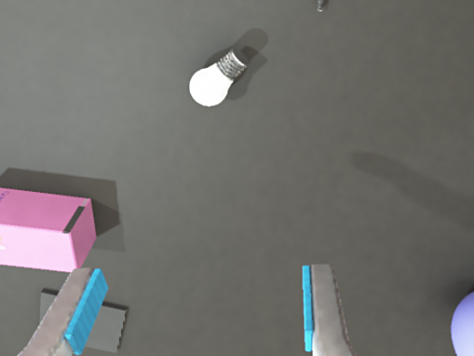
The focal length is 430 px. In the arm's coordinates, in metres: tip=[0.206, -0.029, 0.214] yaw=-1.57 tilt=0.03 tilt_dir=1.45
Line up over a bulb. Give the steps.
Bulb: at (217, 78)
Spot straight below the gripper: (246, 91)
Error right in the picture ~ -0.012 m
Error up in the picture ~ 0.016 m
Picture right, in the arm's axes = (cos(yaw), sin(yaw)) = (cos(-1.57), sin(-1.57)) = (0.001, -1.000)
Picture up, in the arm's axes = (-sin(yaw), cos(yaw)) = (1.000, 0.001)
Move = error right * picture right + error up * picture up = -0.012 * (0.001, -1.000) + 0.016 * (1.000, 0.001) = (0.016, 0.012) m
Goal = tip + move = (0.206, -0.029) + (0.016, 0.012) = (0.222, -0.017) m
Length of the move = sqrt(0.016**2 + 0.012**2) = 0.02000 m
Lined up to begin with (within 0.02 m)? 0.02000 >= 0.02, so no
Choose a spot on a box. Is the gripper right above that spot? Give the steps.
Box: at (30, 229)
Spot straight below the gripper: (246, 91)
Error right in the picture ~ -0.132 m
Error up in the picture ~ -0.075 m
Picture right, in the arm's axes = (cos(yaw), sin(yaw)) = (cos(-1.57), sin(-1.57)) = (0.001, -1.000)
Picture up, in the arm's axes = (-sin(yaw), cos(yaw)) = (1.000, 0.001)
Move = error right * picture right + error up * picture up = -0.132 * (0.001, -1.000) + (-0.075) * (1.000, 0.001) = (-0.075, 0.132) m
Goal = tip + move = (0.206, -0.029) + (-0.075, 0.132) = (0.131, 0.103) m
Length of the move = sqrt((-0.075)**2 + 0.132**2) = 0.152 m
Lined up (within 0.02 m)? 0.152 >= 0.02, so no
